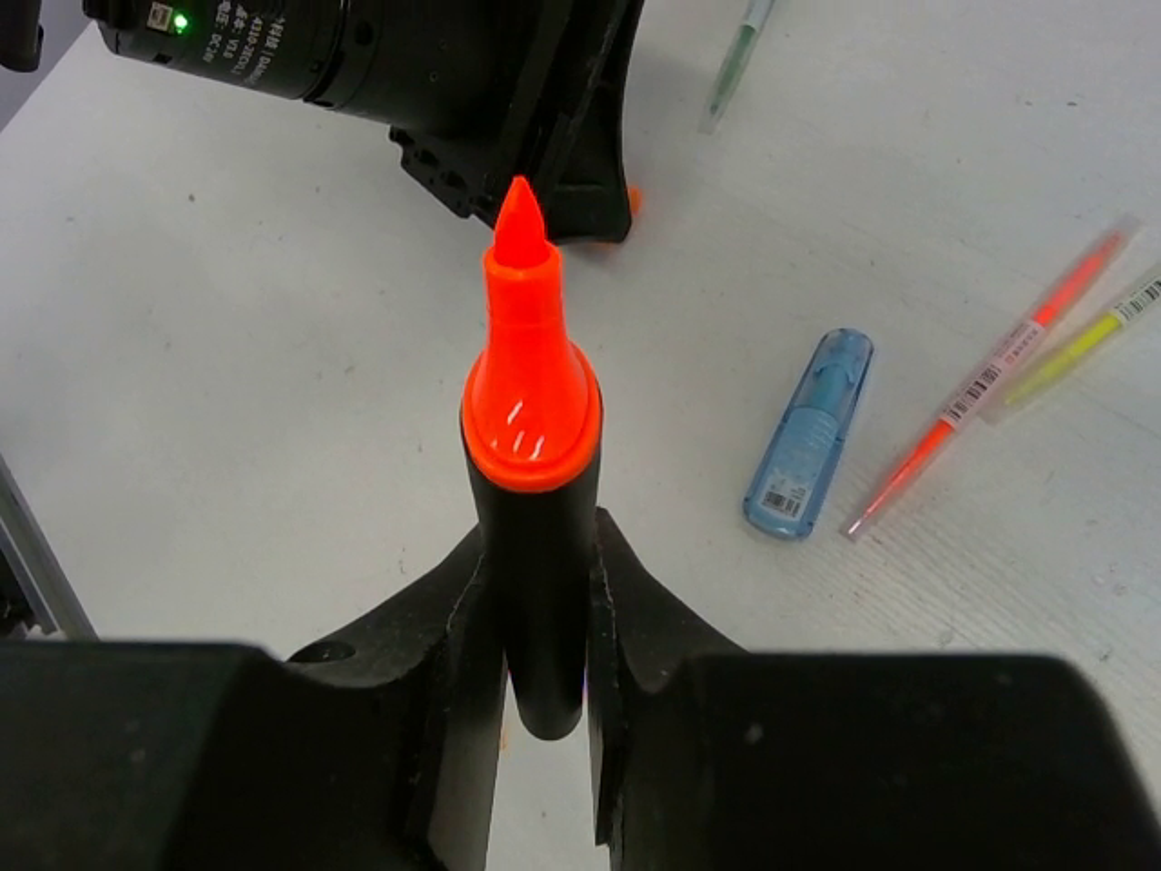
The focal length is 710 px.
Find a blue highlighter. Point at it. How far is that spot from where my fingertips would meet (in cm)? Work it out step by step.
Where the fingertips would meet: at (550, 525), depth ≈ 14.9 cm
Blue highlighter: at (791, 479), depth ≈ 26.5 cm
Forward = object depth − fingertip depth = 26.5 − 14.9 = 11.6 cm
Right of the fingertips ≈ 8.5 cm
Down from the fingertips ≈ -0.4 cm
Straight-line distance = √(forward² + right² + down²) = √(11.6² + 8.5² + (-0.4)²) = 14.4 cm
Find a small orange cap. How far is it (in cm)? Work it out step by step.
Pixel: (530, 412)
Edge pixels: (525, 491), (544, 229)
Apparent size = √((544 − 525)² + (491 − 229)²) = 263 px
Actual size ≈ 2.8 cm
Distance from the camera = focal length × actual size ÷ apparent size = 710 × 2.8 ÷ 263 = 7.6 cm
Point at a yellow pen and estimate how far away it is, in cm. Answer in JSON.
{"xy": [1121, 307], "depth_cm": 25.2}
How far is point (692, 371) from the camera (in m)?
0.305
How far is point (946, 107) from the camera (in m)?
0.297
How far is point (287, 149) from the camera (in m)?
0.440
